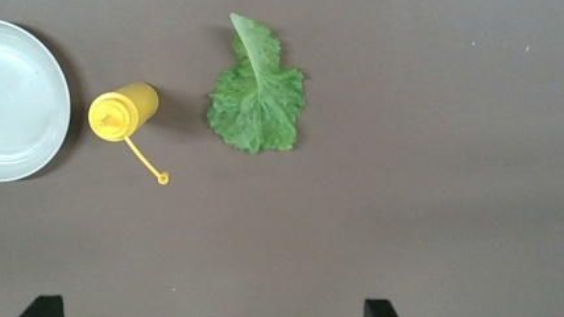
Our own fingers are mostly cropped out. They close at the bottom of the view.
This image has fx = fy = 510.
Q1. State whether the yellow squeeze bottle appears left or right of the gripper.
A1. Left

Q2. How far forward is the green lettuce leaf, measured from the fingertips along where the gripper points (cm)? Round it. Write numbers in words.
A2. Forty-five centimetres

Q3. How much do the fingers need to go left or right to get in line with the green lettuce leaf (cm)? Round it. Write numbers in words.
A3. Right two centimetres

Q4. Up or down in the image to point at the yellow squeeze bottle?
A4. Up

Q5. Looking down the gripper's axis, how far ahead of the tips is the yellow squeeze bottle (cm)? Round it. Write numbers in words.
A5. Thirty-two centimetres

